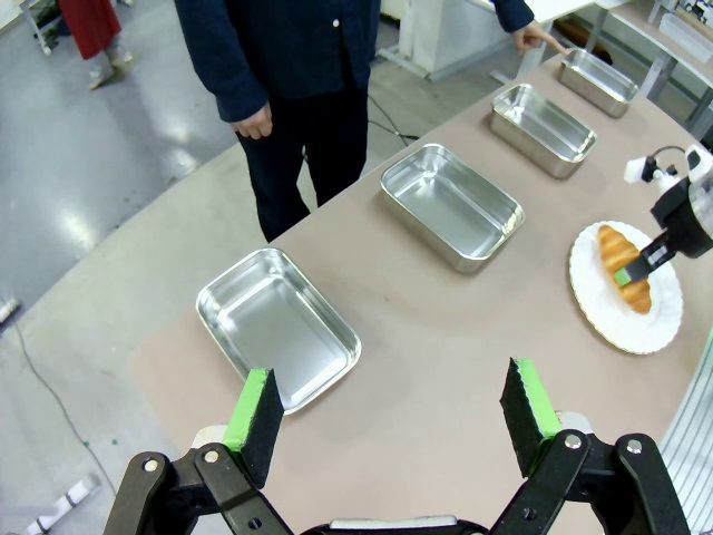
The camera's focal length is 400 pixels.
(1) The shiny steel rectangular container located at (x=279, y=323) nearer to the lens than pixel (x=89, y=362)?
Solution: yes
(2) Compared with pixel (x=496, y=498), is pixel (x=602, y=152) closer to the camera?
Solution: no
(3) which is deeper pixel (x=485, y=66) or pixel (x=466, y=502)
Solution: pixel (x=485, y=66)
